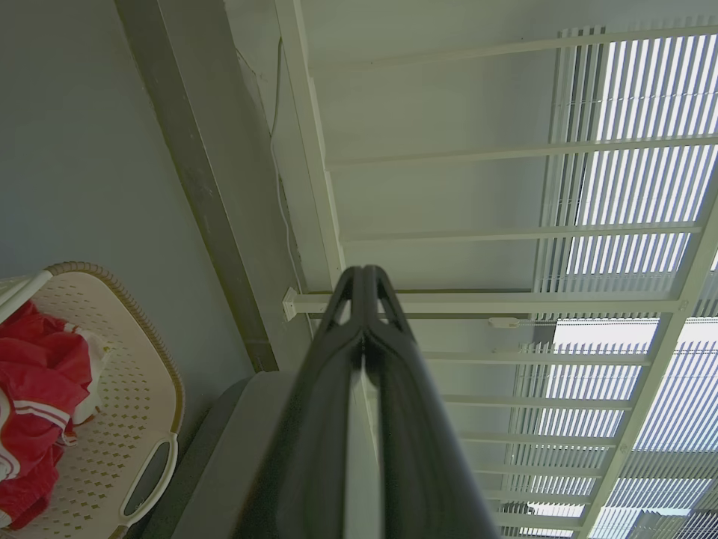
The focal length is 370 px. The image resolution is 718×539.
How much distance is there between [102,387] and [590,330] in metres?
1.10

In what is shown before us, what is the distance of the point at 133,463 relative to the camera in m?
0.45

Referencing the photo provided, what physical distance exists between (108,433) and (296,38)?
708 millimetres

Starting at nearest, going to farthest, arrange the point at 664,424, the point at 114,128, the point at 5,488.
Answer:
the point at 5,488, the point at 114,128, the point at 664,424

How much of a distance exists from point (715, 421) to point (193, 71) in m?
1.73

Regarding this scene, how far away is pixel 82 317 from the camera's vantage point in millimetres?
431

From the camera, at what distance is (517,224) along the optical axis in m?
0.91

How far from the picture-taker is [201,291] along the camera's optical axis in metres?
0.77

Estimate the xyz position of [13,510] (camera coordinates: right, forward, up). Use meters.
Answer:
(-0.346, 0.343, -0.243)

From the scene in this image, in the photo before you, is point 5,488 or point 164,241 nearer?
point 5,488

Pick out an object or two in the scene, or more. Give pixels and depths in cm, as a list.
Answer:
- basket [133, 419]: 48.7 cm

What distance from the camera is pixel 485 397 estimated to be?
3.883 feet

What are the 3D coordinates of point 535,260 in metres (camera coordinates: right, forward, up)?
(0.446, 0.936, 0.025)

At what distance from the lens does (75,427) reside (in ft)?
1.58

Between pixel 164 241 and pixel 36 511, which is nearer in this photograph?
pixel 36 511

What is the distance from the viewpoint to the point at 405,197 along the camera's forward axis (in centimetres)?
95.1

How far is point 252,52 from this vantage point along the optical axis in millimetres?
819

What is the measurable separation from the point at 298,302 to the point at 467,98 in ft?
2.21
